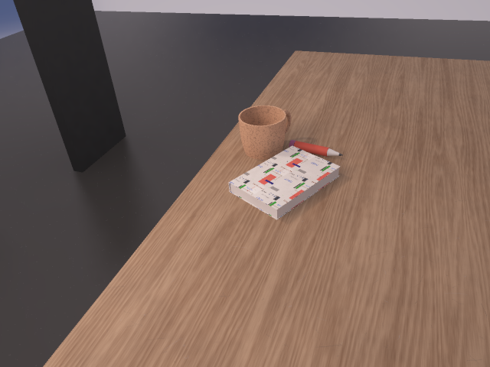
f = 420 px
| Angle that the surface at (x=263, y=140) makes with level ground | 87° |
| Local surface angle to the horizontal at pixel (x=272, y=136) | 87° |
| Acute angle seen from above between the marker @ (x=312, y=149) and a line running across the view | 29° |
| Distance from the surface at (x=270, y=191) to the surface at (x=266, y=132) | 0.142 metres |
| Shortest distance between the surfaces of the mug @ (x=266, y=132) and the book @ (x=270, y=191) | 0.015 metres |
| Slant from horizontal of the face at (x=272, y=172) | 0° |
